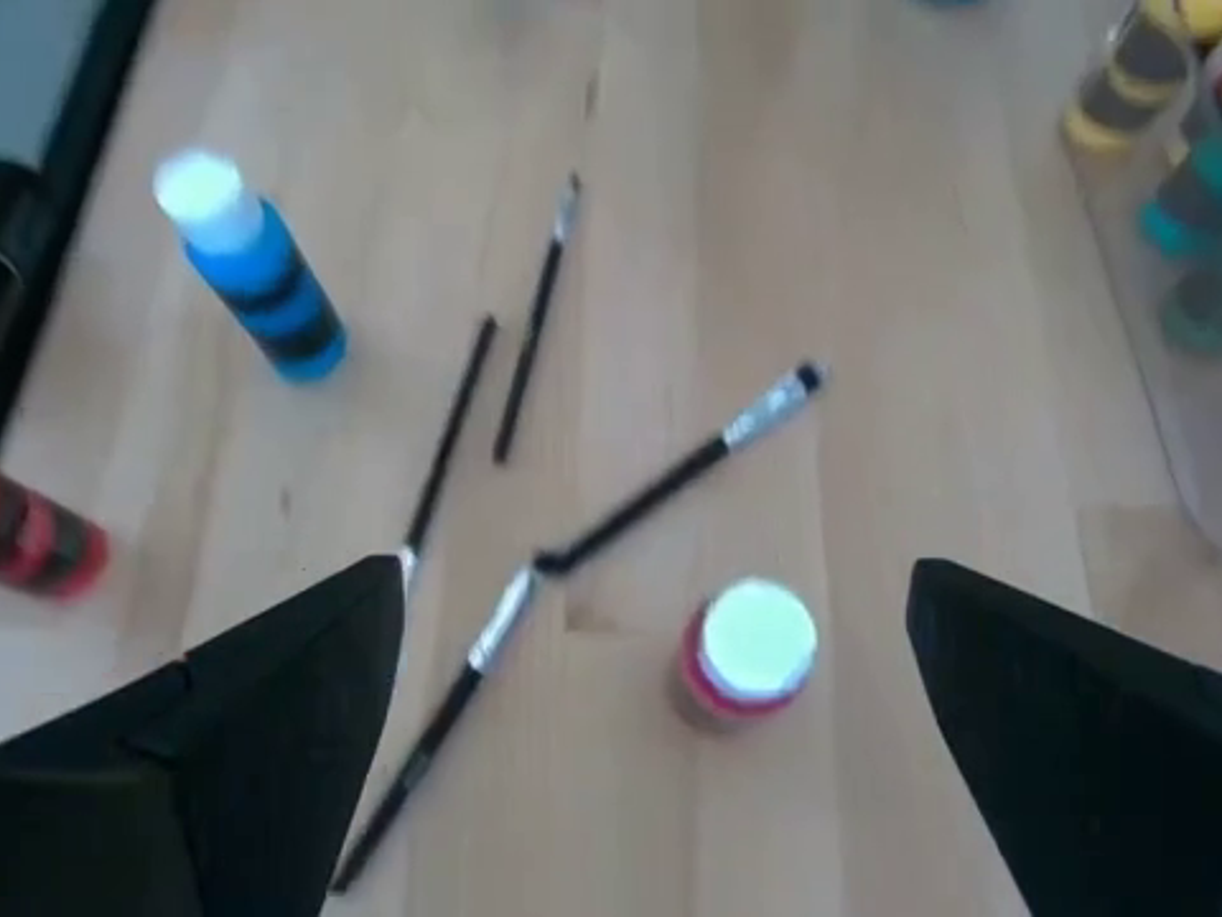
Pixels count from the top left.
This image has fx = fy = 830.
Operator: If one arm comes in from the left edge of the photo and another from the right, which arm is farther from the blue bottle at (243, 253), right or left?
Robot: right
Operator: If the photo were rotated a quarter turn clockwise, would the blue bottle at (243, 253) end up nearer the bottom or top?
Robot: top
